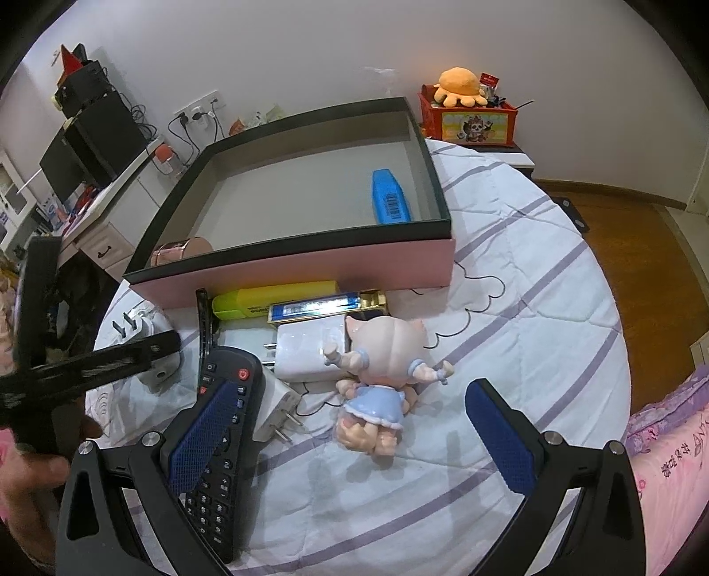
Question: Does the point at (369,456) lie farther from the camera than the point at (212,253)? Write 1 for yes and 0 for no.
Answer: 0

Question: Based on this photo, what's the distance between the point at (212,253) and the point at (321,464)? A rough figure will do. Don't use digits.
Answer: Fifteen centimetres

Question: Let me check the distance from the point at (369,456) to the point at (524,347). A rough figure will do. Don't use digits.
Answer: Eleven centimetres

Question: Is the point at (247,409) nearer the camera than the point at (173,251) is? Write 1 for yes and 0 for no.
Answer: 1

